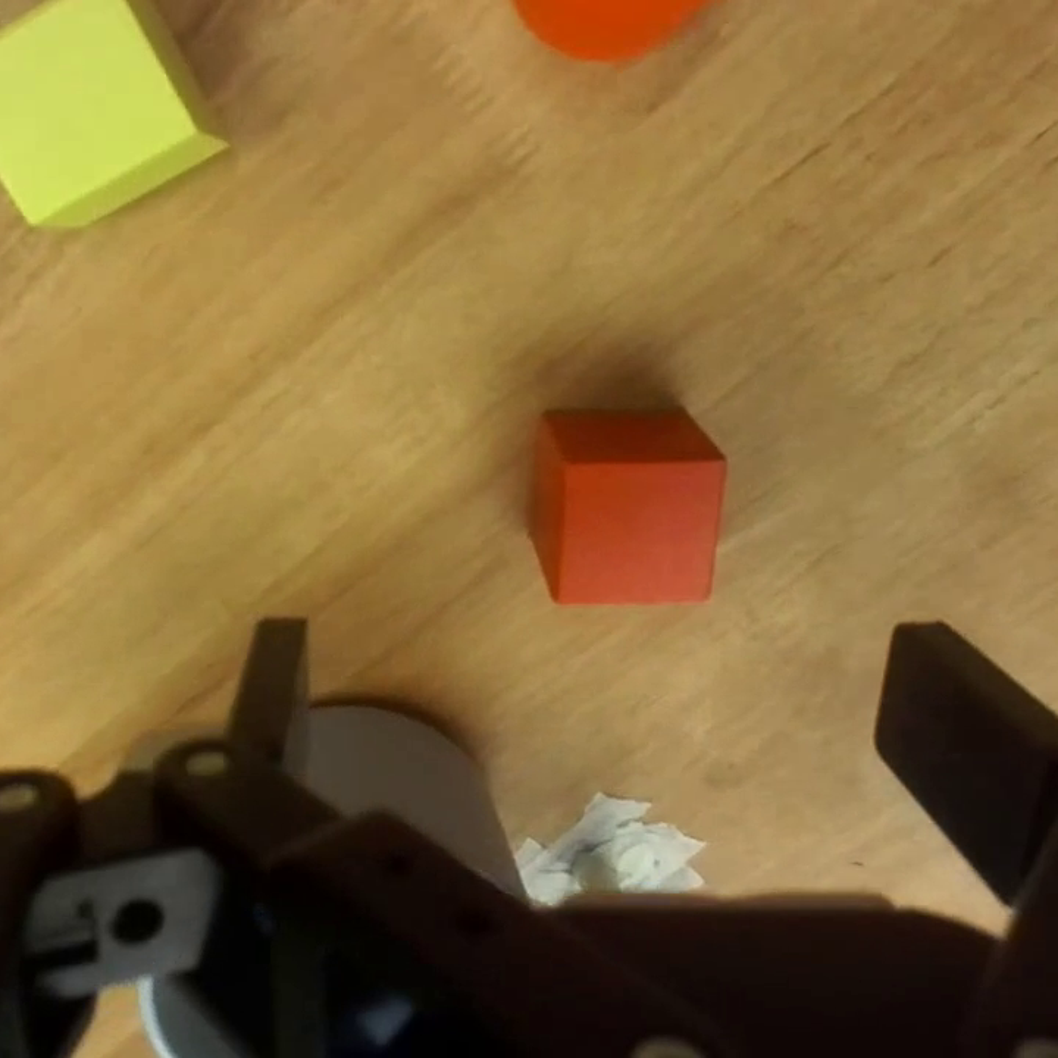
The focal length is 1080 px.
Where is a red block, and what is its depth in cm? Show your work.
Location: (638, 529)
Edge pixels: (627, 410), (627, 604)
Apparent span = 604 - 410 = 194 px
True span ~ 4.1 cm
Distance = focal length * true span / apparent span = 1080 * 4.1 / 194 = 22.8 cm
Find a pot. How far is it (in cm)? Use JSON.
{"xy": [403, 779], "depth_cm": 23.1}
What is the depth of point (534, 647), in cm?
25.9
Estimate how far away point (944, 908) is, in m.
0.299
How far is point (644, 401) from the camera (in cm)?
23.4
